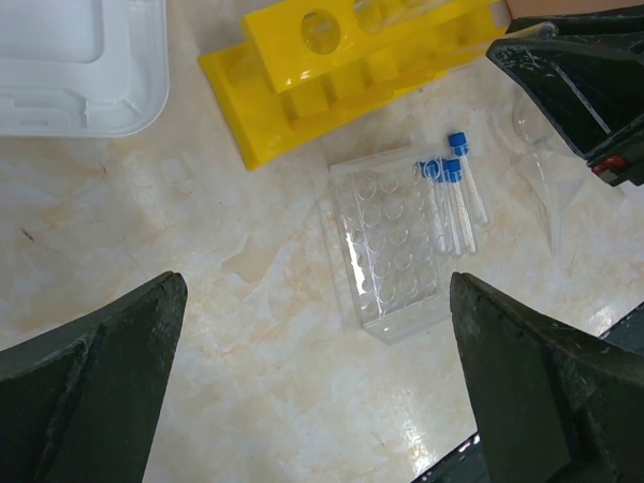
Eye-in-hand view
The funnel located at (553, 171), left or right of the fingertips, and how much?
8.8 inches to the right.

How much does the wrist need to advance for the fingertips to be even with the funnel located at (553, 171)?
9.5 inches.

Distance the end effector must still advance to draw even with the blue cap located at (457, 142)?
8.4 inches.

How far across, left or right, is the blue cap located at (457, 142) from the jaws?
4.5 inches to the right.

